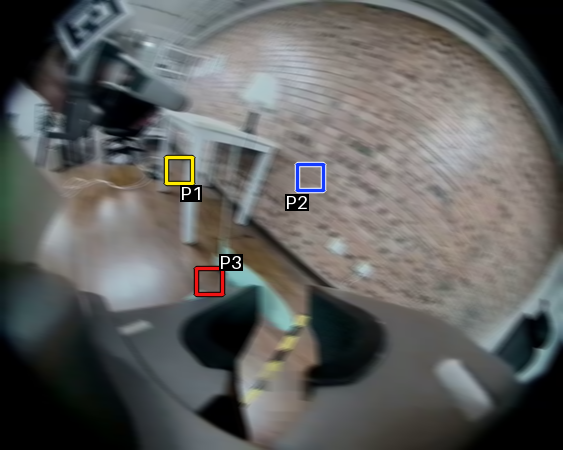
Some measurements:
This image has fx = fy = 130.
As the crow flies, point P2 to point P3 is 0.924 m.
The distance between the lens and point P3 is 0.700 m.
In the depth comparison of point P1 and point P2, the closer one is point P2.
